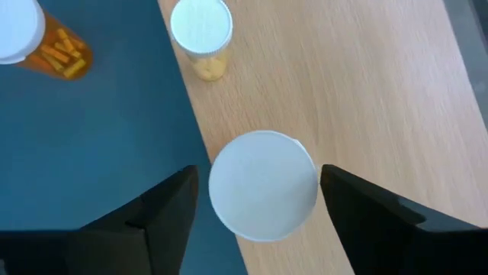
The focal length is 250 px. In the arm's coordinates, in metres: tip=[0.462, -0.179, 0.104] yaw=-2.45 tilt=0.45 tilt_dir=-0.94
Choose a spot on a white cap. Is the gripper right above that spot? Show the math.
White cap: at (262, 186)
Spot straight below the gripper: (267, 177)
Offset right in the picture ≈ -0.003 m
Offset up in the picture ≈ -0.003 m
Picture right, in the arm's axes = (cos(yaw), sin(yaw)) = (cos(-2.45), sin(-2.45)) = (-0.770, -0.638)
Picture up, in the arm's axes = (-sin(yaw), cos(yaw)) = (0.638, -0.770)
Move = offset right × picture right + offset up × picture up = -0.003 × (-0.770, -0.638) + (-0.003) × (0.638, -0.770) = (0.000, 0.004) m
New position = tip + move = (0.462, -0.179) + (0.000, 0.004) = (0.462, -0.175) m
Length of the move = √(0.000² + 0.004²) = 0.004 m
Lined up (within 0.02 m)? 0.004 < 0.02, so yes
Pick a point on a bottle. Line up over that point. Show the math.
Bottle: at (203, 34)
Spot straight below the gripper: (267, 177)
Offset right in the picture ≈ -0.028 m
Offset up in the picture ≈ 0.062 m
Picture right, in the arm's axes = (cos(yaw), sin(yaw)) = (cos(-2.45), sin(-2.45)) = (-0.770, -0.638)
Picture up, in the arm's axes = (-sin(yaw), cos(yaw)) = (0.638, -0.770)
Move = offset right × picture right + offset up × picture up = -0.028 × (-0.770, -0.638) + 0.062 × (0.638, -0.770) = (0.061, -0.030) m
New position = tip + move = (0.462, -0.179) + (0.061, -0.030) = (0.523, -0.209) m
Length of the move = √(0.061² + (-0.030)²) = 0.068 m
Lined up already (within 0.02 m)? 0.068 ≥ 0.02, so no
